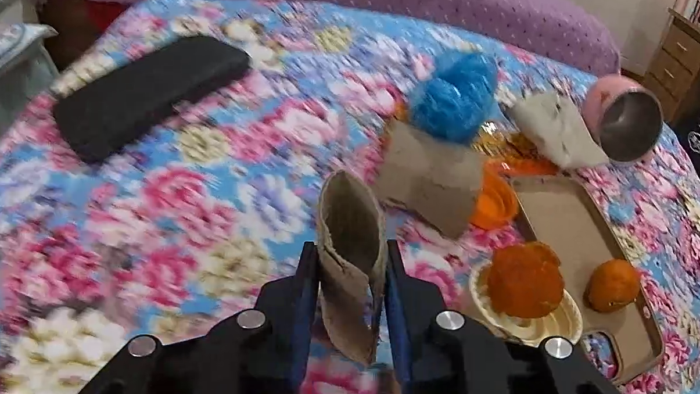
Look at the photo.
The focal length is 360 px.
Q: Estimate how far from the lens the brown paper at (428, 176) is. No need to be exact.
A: 18 centimeters
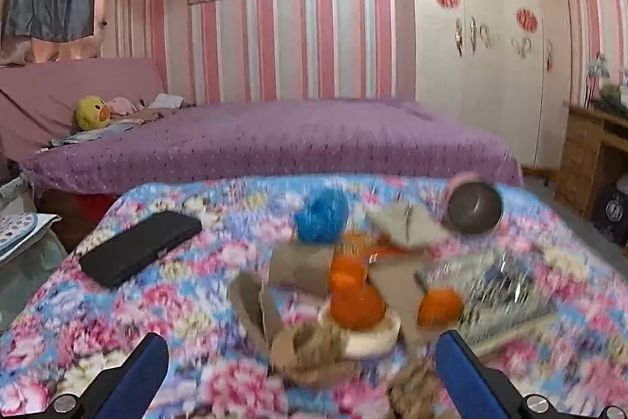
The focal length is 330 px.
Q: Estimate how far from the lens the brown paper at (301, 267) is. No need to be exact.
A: 28 centimeters
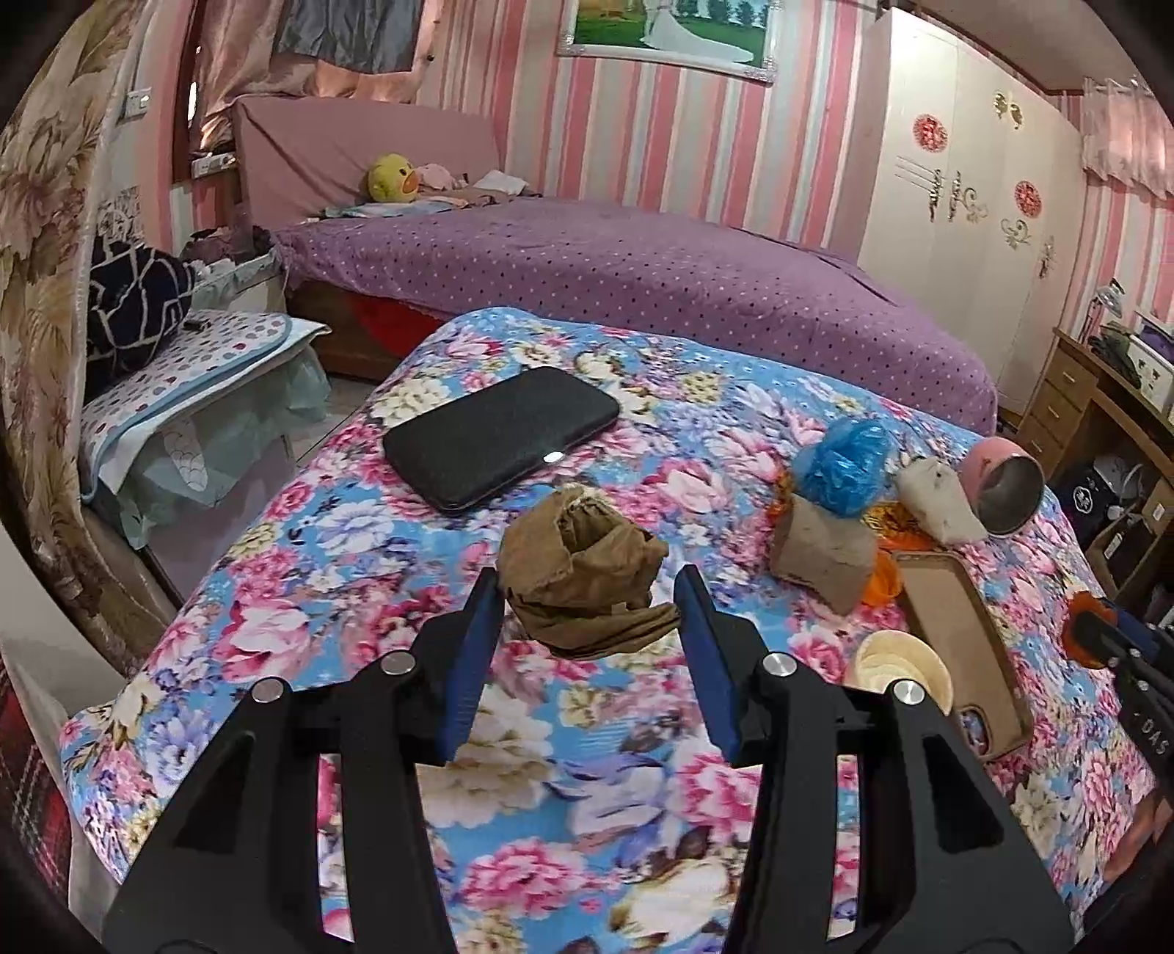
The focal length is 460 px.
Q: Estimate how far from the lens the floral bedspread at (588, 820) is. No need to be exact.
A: 12 centimeters
